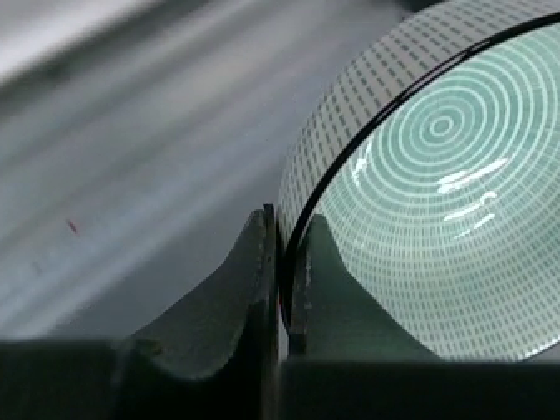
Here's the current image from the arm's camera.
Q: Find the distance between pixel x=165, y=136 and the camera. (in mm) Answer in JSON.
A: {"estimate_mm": 266}
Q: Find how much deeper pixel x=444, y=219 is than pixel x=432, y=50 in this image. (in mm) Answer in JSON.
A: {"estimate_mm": 64}
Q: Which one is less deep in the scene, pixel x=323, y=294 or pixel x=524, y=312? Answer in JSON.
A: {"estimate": "pixel x=323, y=294"}
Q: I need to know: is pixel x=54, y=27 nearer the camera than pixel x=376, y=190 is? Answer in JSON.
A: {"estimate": false}
